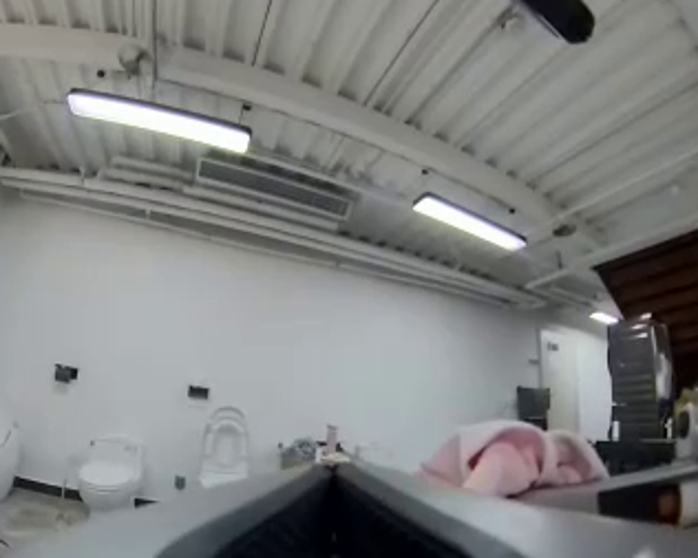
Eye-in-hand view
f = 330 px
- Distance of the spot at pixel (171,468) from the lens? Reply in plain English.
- 2.21 m or so.
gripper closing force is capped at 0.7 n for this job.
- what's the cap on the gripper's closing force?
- the closing force is capped at 0.7 n.
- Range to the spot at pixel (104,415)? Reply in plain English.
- The depth is 2.12 m.
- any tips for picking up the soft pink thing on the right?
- pinch a raised fold gently and lift it slowly so it doesn't drag anything along with it.
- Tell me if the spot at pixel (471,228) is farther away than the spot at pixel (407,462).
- Nope.
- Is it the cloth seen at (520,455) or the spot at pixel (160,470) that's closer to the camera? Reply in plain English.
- Pretty sure it's the cloth seen at (520,455).
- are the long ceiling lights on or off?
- the ceiling lights are on.
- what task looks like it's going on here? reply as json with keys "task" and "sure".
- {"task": "unclear, maybe handling the pink cloth near the gripper", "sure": false}
